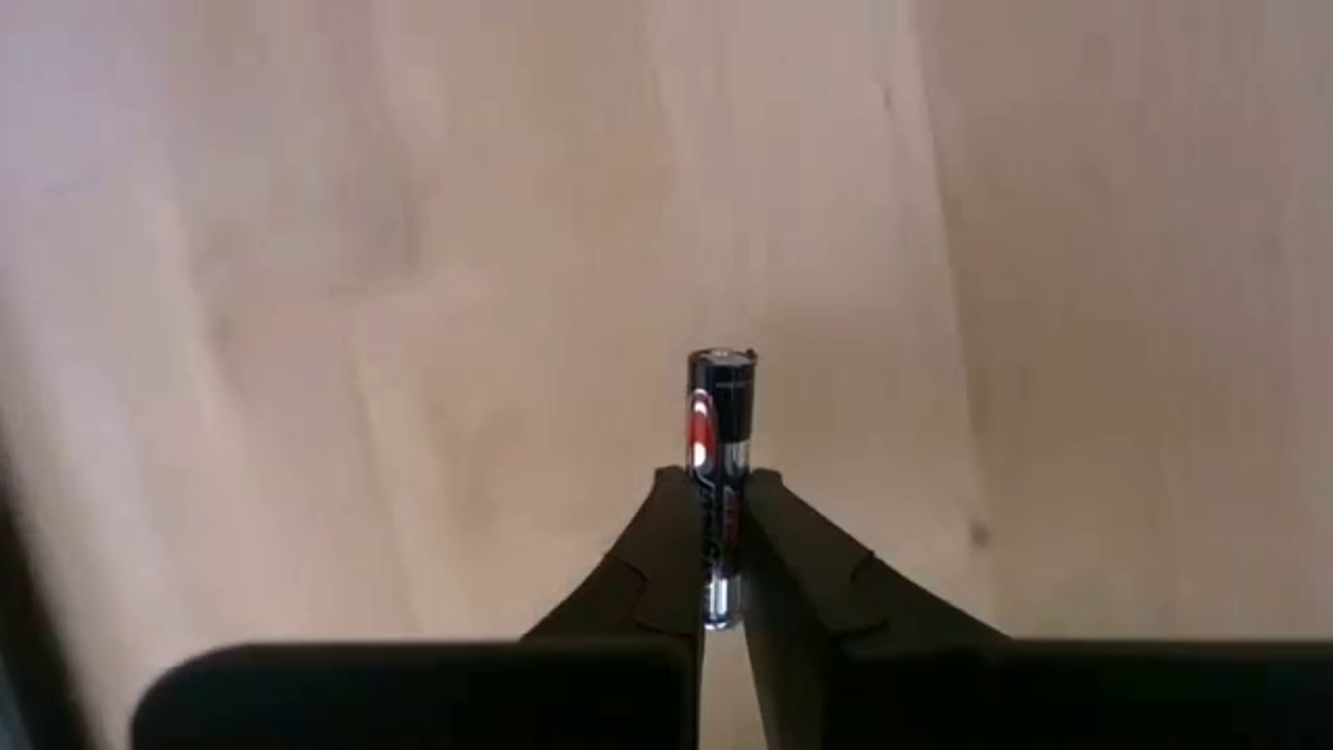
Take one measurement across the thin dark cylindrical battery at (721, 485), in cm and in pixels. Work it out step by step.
Physical size ≈ 4.2 cm
Edges: (721, 348), (721, 628)
Apparent size = 628 - 348 = 280 px
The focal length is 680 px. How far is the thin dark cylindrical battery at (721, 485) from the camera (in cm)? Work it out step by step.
Distance = focal length × physical size / apparent size = 680 × 4.2 / 280 = 10.2 cm
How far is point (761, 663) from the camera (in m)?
0.089
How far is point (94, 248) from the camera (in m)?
0.174
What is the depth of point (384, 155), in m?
0.141
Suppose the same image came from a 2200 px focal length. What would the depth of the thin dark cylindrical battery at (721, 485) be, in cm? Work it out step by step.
Distance = focal length × physical size / apparent size = 2200 × 4.2 / 280 = 33.0 cm
